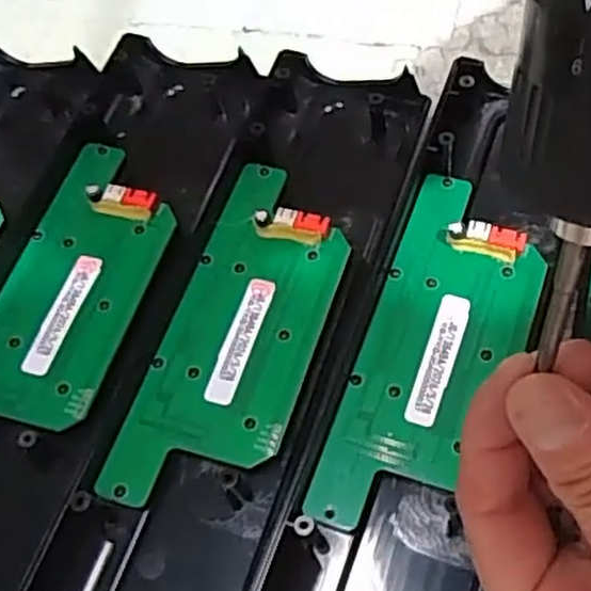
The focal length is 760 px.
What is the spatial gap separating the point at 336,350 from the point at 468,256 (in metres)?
0.061

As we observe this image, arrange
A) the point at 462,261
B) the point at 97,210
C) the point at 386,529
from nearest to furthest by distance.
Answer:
the point at 386,529 → the point at 462,261 → the point at 97,210

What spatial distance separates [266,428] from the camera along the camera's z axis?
26.0 cm

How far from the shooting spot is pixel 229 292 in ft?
0.941

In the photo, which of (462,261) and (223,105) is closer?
(462,261)

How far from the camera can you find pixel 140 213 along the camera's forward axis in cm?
30.6

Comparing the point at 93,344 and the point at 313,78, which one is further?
the point at 313,78

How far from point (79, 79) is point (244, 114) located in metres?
0.077

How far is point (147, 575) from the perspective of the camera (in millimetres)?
253

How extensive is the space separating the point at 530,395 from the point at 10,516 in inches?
7.50

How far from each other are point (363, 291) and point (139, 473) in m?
0.100

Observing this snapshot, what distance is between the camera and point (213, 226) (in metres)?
0.300

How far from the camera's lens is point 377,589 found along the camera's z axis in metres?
0.237

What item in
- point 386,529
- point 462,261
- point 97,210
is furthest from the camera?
point 97,210

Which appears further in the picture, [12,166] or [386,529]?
[12,166]

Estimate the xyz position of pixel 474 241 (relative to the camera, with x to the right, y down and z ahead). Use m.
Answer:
(0.067, -0.020, 0.276)

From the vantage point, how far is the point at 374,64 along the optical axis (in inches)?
13.58

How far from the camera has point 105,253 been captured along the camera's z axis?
303mm

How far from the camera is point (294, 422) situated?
0.260 meters

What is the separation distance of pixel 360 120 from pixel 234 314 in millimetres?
105

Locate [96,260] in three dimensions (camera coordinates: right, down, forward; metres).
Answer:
(-0.075, -0.014, 0.302)

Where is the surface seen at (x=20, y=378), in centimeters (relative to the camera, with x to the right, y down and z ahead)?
(-9.7, 2.9, 28.4)

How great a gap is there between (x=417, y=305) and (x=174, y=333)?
0.292ft
